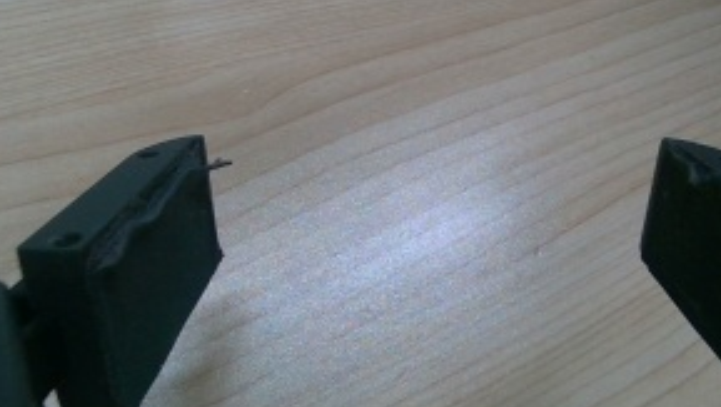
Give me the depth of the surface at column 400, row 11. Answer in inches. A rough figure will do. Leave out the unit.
7
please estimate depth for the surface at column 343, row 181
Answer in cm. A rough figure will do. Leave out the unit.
15
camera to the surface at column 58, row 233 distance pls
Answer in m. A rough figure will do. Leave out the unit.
0.07
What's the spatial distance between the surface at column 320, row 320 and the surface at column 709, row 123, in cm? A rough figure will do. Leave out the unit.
15
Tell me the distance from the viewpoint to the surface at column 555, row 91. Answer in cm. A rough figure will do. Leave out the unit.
17
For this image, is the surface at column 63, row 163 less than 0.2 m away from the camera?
Yes.
